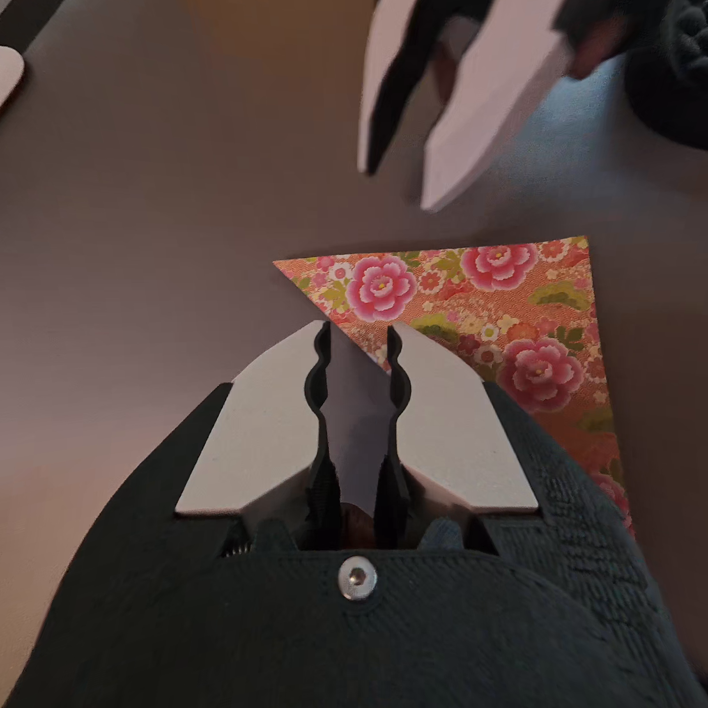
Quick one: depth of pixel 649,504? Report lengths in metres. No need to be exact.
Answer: 0.13 m
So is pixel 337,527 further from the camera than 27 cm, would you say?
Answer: No
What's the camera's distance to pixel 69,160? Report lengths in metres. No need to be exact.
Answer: 0.22 m
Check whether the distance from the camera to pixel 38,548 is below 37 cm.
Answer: Yes
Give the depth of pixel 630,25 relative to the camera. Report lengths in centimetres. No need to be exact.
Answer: 10 cm
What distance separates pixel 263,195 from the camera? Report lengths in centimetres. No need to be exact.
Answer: 19 cm
